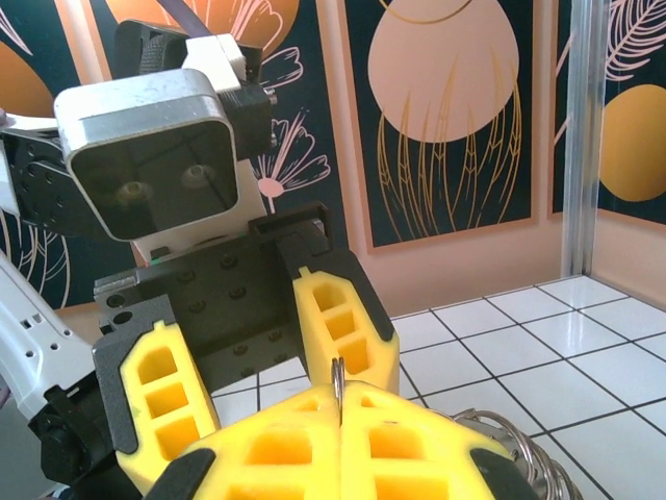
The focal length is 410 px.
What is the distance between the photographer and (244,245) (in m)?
0.159

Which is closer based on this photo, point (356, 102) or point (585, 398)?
point (585, 398)

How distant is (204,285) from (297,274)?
0.037m

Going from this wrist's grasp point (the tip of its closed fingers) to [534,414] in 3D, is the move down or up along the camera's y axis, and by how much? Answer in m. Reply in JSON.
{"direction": "down", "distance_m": 0.143}

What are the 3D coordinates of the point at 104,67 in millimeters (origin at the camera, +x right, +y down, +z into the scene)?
(-322, -264, 575)

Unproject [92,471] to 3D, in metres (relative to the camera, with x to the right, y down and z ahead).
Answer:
(-0.211, 0.190, 0.357)

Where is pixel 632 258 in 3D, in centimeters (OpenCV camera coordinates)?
(50.7, 0.8, 68.8)

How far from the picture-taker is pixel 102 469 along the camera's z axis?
364 mm

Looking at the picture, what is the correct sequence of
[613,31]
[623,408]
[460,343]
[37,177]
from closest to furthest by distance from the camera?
[37,177], [623,408], [460,343], [613,31]

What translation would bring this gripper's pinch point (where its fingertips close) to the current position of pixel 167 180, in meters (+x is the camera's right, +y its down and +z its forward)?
(-0.048, -0.055, 0.021)

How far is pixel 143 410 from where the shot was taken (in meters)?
0.116

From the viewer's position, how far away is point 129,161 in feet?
0.343

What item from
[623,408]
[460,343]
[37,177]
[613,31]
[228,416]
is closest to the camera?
[37,177]

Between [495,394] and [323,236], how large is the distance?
16.69 inches

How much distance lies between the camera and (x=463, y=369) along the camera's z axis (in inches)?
21.48

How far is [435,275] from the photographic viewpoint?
0.752 meters

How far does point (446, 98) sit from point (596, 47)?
10.07 inches

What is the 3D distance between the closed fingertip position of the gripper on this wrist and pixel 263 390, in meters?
0.505

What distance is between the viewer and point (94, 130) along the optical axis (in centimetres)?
9.8

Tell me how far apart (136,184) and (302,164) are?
56.3 centimetres

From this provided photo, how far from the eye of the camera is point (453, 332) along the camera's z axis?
0.631 metres

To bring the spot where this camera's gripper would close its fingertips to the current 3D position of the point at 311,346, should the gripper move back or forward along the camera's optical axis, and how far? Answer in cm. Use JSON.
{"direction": "forward", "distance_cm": 5.5}

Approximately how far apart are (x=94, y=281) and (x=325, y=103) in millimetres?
468

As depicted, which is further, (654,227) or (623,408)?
(654,227)

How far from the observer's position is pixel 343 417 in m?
0.073

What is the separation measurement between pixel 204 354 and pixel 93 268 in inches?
23.19

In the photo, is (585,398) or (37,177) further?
(585,398)
